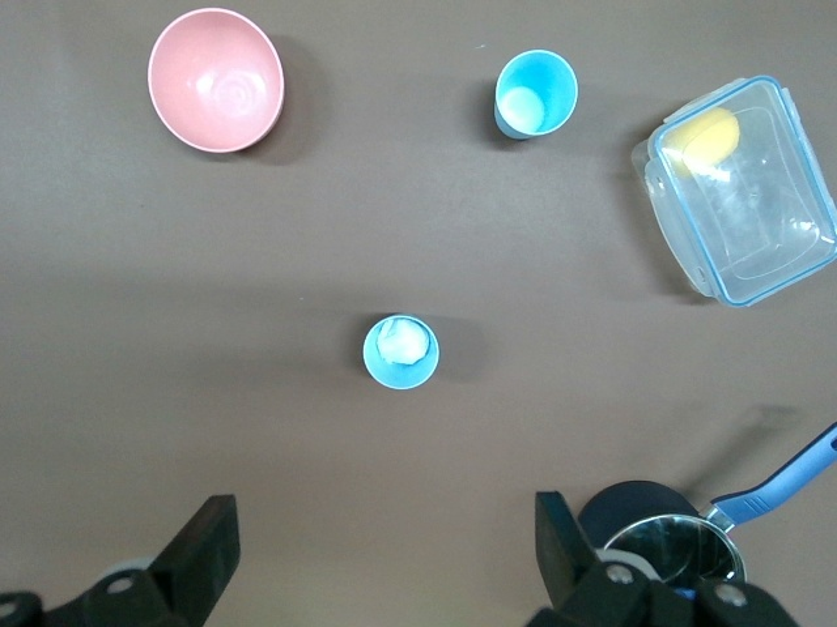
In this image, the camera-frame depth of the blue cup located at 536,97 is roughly 53.4 centimeters.
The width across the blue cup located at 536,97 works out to 8.2 centimeters.
